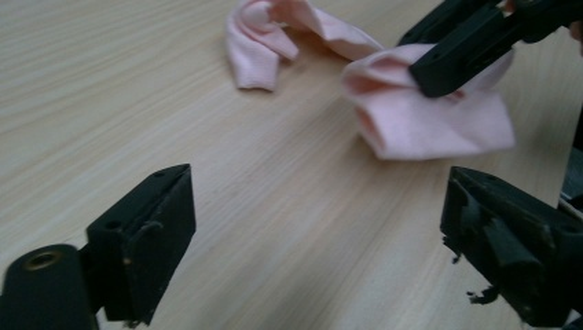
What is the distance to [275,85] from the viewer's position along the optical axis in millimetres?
203

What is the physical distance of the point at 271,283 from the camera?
132 mm

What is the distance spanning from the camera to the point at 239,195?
15.3 cm

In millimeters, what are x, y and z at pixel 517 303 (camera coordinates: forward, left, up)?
(63, -48, -30)

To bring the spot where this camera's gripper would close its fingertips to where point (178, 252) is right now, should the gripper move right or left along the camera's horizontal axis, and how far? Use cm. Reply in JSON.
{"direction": "left", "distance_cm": 4.1}

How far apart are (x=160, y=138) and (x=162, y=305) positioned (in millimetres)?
86

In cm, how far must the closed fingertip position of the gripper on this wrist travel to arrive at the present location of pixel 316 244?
4.5

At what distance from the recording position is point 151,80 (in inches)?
7.34

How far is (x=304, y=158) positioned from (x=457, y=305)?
105 millimetres

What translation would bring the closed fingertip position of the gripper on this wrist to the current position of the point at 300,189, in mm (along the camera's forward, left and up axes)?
(48, 5, -5)

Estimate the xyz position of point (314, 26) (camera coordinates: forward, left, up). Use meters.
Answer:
(0.201, -0.015, 0.094)

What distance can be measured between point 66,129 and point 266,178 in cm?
10.8

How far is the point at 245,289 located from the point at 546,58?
1.191 feet

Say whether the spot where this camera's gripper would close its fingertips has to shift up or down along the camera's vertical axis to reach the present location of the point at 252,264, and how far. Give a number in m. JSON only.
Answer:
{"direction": "down", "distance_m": 0.037}

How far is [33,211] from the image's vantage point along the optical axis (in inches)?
5.15

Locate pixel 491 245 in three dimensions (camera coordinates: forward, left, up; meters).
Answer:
(0.070, -0.047, -0.019)

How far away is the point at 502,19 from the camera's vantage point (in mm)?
118

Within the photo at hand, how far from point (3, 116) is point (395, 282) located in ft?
0.708

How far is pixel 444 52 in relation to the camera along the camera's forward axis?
0.408 feet

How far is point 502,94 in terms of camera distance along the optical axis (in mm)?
248

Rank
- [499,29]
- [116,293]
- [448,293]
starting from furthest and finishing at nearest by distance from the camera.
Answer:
[448,293], [499,29], [116,293]

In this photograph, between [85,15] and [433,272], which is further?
[85,15]

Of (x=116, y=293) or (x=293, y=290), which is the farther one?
(x=293, y=290)

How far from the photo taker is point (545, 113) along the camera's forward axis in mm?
244

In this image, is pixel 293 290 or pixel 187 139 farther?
pixel 187 139

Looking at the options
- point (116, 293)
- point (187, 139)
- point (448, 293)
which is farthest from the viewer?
point (187, 139)
